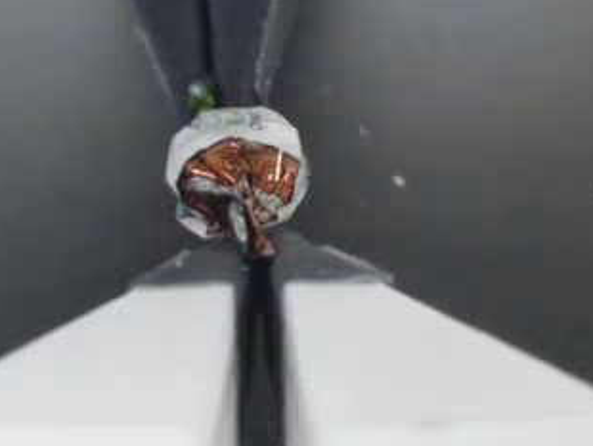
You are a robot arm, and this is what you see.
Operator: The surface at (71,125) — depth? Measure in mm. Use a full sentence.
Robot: The distance from the camera to the surface at (71,125) is 445 mm.
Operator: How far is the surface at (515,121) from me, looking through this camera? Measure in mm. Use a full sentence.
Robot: The depth of the surface at (515,121) is 448 mm.
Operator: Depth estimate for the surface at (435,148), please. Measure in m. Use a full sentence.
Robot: Seen from the camera, the surface at (435,148) lies at a depth of 0.438 m.
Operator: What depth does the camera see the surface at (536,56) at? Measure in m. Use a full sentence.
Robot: Measured from the camera, the surface at (536,56) is 0.475 m away.
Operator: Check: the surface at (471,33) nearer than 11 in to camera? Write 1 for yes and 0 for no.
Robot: 0
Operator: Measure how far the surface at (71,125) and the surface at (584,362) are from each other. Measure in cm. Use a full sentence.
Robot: The surface at (584,362) lies at a distance from the surface at (71,125) of about 20.0 cm.
